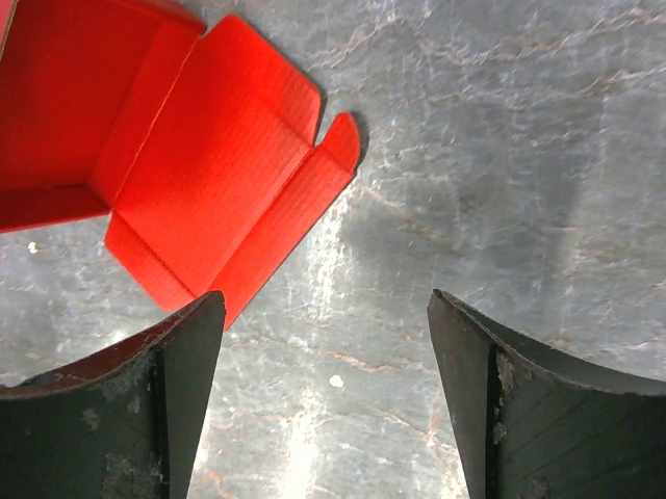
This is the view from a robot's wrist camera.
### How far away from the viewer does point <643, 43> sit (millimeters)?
Depth: 138 millimeters.

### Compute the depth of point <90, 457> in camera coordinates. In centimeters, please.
6.6 centimeters.

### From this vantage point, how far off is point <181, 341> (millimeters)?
Around 105 millimeters.

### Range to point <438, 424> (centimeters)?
Roughly 20.3 centimeters from the viewpoint.

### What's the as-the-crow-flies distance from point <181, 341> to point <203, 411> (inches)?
Just about 1.2 inches.

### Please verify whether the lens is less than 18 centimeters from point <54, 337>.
no

